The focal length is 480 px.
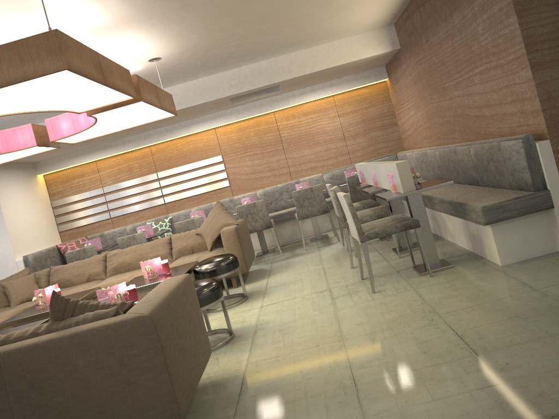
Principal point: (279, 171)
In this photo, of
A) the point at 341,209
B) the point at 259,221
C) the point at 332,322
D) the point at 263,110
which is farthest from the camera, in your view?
the point at 263,110

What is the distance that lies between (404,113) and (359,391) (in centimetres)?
532

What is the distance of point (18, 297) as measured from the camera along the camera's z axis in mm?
5193

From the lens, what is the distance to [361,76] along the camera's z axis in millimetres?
7349

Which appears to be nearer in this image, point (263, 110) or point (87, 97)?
point (87, 97)

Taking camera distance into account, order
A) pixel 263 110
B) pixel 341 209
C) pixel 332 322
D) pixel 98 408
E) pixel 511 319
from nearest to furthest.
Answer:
pixel 98 408, pixel 511 319, pixel 332 322, pixel 341 209, pixel 263 110

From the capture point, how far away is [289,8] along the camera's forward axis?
4514 mm

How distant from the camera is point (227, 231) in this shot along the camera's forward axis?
4.97 metres

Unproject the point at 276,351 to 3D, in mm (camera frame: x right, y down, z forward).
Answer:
(-18, 1099, 2943)

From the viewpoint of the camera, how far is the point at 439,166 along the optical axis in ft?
17.4

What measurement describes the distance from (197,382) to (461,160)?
10.7 feet

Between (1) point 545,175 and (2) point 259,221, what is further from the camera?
(2) point 259,221

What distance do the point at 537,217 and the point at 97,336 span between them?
116 inches

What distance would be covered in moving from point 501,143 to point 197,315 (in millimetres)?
2530

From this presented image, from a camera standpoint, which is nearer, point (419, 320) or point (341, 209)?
point (419, 320)

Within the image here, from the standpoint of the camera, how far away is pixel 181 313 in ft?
7.92

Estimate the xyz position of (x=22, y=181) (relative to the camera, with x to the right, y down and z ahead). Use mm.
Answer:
(-3779, 153, 7085)

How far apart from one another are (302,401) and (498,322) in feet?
3.62

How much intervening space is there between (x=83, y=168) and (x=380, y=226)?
5653 millimetres

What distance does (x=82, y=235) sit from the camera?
7.72 m

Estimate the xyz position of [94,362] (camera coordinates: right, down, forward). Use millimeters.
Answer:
(-781, 807, 2039)

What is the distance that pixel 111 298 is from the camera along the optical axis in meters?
3.43

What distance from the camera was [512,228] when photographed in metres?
3.40
